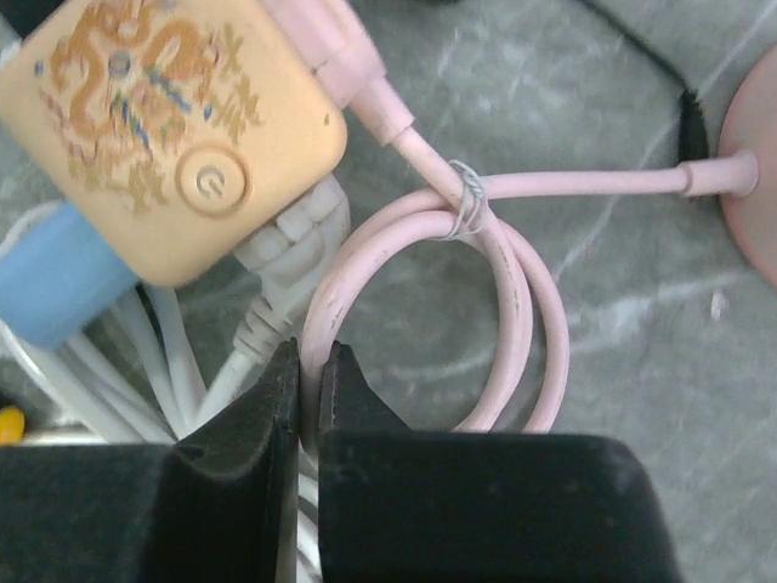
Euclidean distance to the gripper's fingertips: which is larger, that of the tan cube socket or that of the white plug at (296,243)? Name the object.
tan cube socket
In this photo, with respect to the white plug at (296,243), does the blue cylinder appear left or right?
left
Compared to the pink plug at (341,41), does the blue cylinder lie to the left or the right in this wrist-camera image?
left
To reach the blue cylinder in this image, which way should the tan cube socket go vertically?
down
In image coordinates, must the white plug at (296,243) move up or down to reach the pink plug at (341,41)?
up
